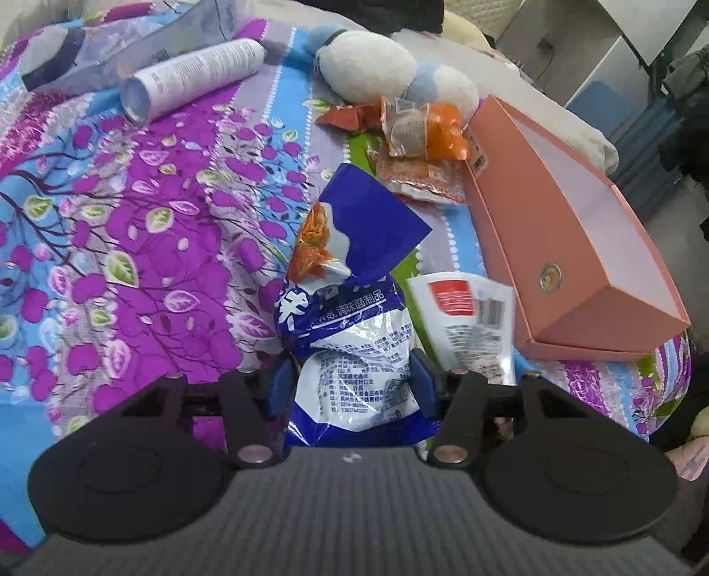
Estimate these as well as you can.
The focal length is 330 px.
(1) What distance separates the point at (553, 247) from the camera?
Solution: 24.9 centimetres
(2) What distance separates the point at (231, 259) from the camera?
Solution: 21.0 centimetres
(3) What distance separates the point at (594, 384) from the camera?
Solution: 30.0 centimetres
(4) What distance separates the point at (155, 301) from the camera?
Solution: 18.0 centimetres
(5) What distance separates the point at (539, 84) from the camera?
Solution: 169.8 centimetres
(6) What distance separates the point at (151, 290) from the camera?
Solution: 18.1 centimetres
